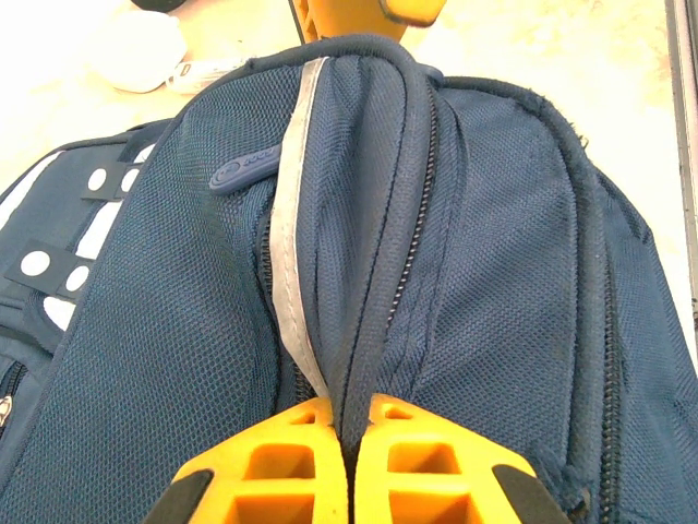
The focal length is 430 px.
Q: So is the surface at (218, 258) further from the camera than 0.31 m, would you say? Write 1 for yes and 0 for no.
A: 0
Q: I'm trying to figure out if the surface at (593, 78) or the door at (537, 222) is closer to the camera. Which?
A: I can't tell, because I don't see any door.
